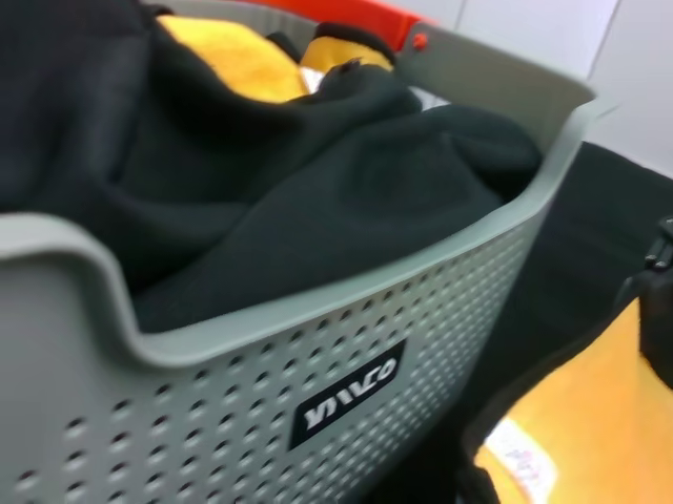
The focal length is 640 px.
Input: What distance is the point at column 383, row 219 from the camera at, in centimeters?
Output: around 18.9 cm
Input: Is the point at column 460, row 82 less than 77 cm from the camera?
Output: yep
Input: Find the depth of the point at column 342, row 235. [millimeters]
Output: around 176 mm
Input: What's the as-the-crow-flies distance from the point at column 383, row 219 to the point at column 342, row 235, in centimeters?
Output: around 1.8 cm
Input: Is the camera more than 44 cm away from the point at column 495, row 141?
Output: nope
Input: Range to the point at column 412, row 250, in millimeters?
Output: around 190 mm
